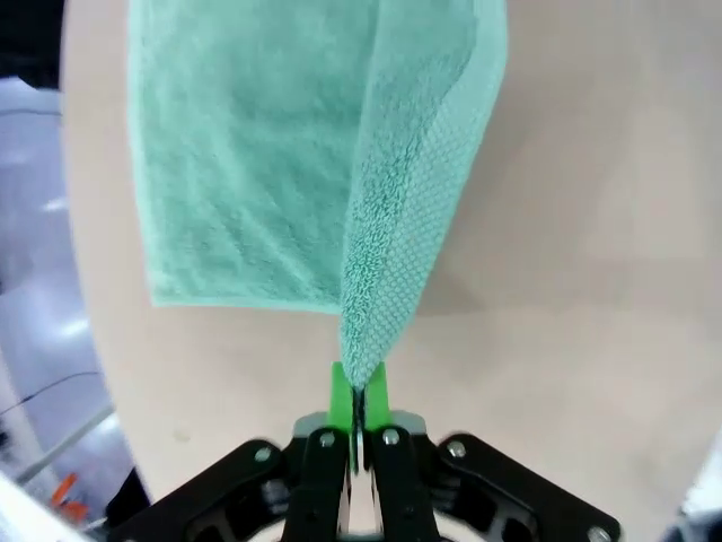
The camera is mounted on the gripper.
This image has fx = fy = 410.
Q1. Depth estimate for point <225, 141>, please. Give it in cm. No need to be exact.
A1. 26 cm.

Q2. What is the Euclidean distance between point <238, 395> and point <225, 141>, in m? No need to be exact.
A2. 0.20 m.

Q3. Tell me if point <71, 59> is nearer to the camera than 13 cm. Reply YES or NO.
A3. NO.

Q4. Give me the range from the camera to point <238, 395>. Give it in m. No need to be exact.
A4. 0.33 m.

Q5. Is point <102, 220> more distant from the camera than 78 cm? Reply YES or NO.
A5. NO.

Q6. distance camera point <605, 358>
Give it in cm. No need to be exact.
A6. 24 cm.

